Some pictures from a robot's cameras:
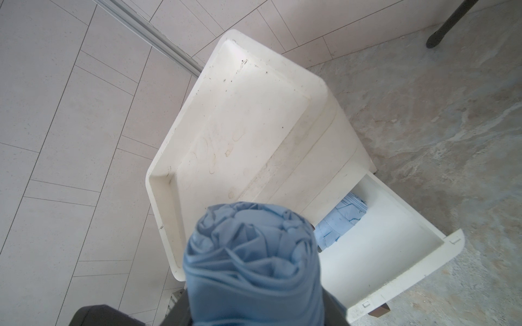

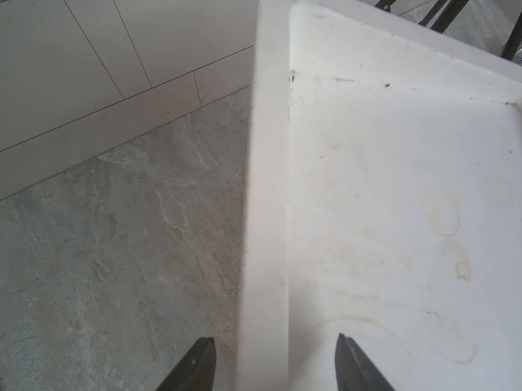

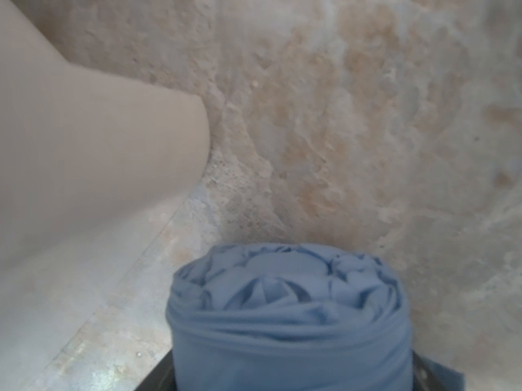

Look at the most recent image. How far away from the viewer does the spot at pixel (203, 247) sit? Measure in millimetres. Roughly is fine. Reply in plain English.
Maybe 102 mm.

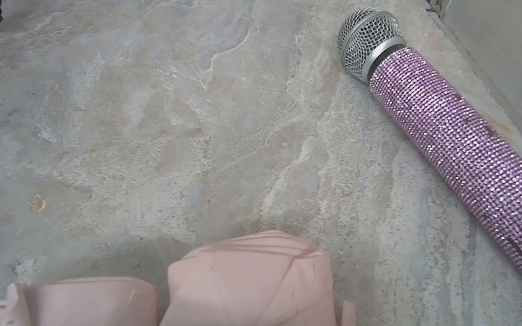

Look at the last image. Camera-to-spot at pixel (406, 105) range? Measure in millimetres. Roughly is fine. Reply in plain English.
205 mm, roughly.

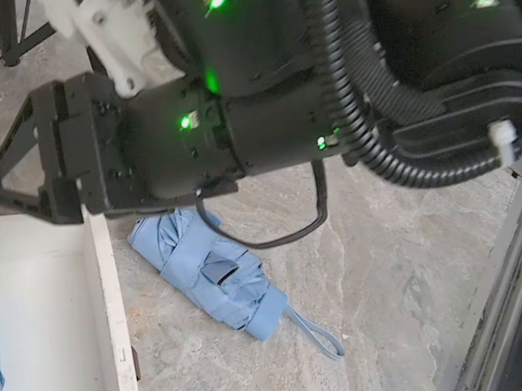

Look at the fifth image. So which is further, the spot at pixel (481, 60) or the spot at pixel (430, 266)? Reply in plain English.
The farther one is the spot at pixel (430, 266).

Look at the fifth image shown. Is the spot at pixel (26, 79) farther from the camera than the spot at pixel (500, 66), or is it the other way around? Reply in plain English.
My answer is the spot at pixel (26, 79).

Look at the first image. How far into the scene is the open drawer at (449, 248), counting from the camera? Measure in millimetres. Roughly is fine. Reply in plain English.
Its depth is about 204 mm.

